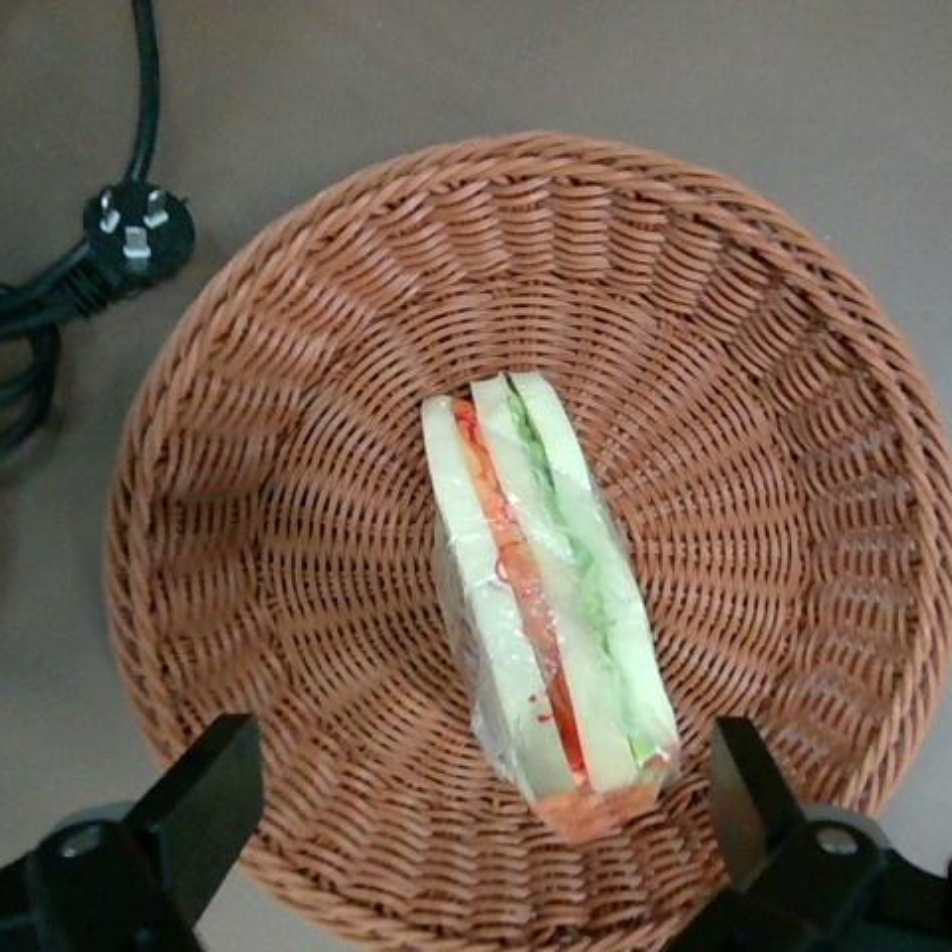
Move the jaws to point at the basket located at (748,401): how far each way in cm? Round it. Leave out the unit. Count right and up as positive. [+9, +6]
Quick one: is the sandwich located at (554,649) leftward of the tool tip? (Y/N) N
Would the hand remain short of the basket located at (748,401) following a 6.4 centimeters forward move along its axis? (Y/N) Y
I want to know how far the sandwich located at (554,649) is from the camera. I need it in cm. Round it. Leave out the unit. 22
